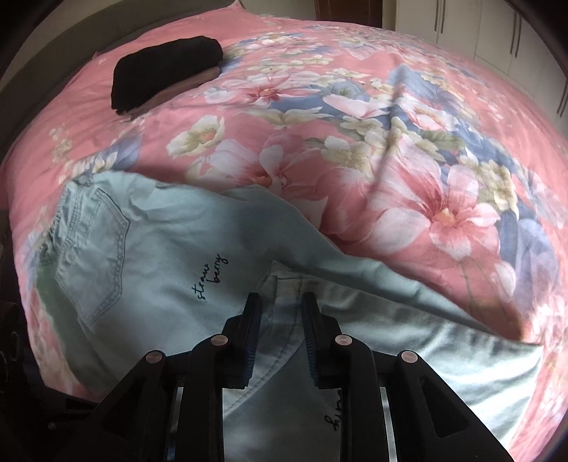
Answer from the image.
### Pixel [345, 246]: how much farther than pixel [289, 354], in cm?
3.6 cm

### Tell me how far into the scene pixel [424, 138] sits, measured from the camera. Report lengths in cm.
16.6 cm

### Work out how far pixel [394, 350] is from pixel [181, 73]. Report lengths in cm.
50.0 cm

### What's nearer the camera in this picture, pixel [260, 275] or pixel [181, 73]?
pixel [260, 275]

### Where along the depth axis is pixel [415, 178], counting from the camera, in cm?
14.6 cm

